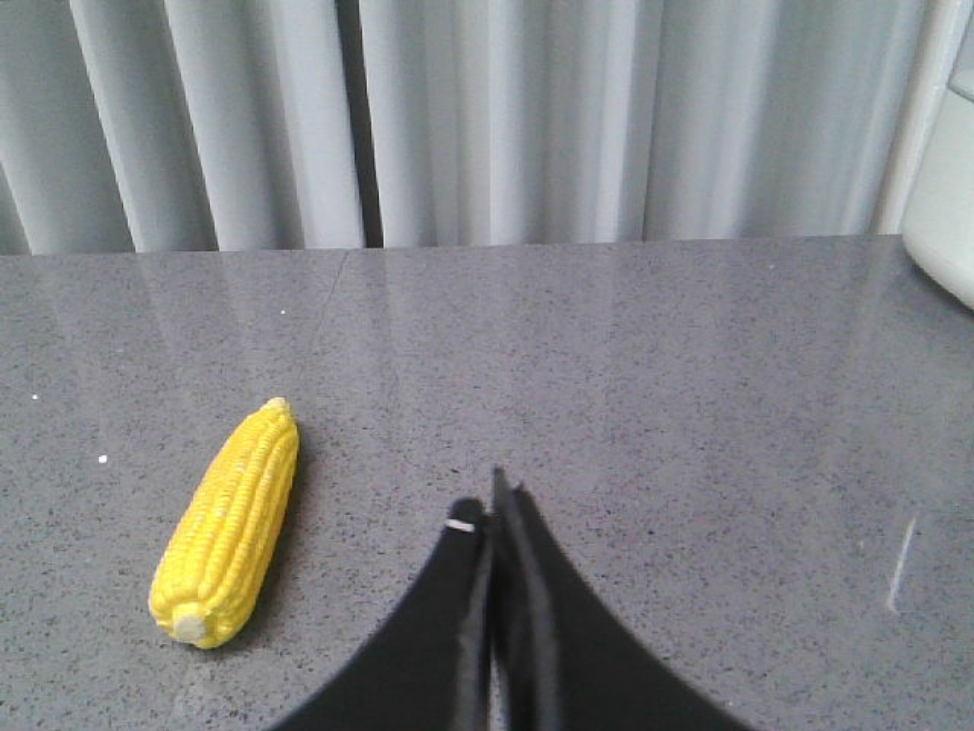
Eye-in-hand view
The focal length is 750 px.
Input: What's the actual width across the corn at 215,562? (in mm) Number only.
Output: 47
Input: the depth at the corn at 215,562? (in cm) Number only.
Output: 35.4
